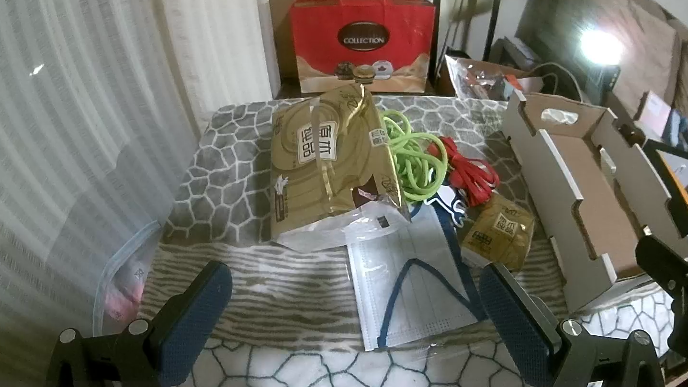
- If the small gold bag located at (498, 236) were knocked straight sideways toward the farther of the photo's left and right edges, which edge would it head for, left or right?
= left
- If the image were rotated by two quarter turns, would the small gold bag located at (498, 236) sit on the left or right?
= left
